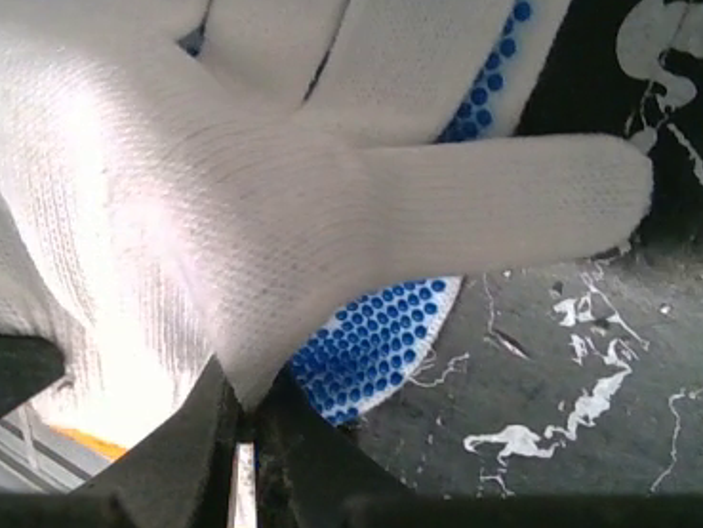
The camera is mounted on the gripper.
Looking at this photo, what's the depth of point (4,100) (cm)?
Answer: I'd estimate 13.8 cm.
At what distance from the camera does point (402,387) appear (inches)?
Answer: Somewhere near 7.9 in.
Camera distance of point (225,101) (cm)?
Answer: 13.0 cm or so.
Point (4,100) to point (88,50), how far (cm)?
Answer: ~2.1 cm
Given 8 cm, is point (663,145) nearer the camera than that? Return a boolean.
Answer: false
